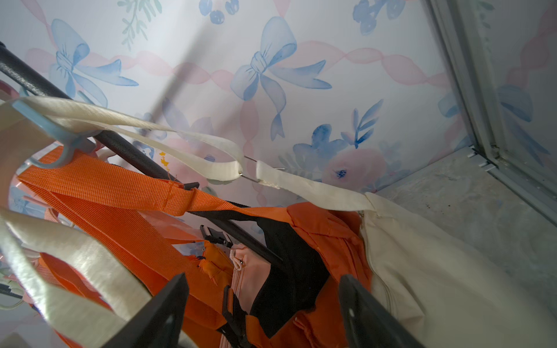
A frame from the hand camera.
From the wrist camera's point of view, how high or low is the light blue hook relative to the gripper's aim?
1.5 inches up.
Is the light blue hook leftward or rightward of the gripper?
That's left.
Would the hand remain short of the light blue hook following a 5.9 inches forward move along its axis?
No.
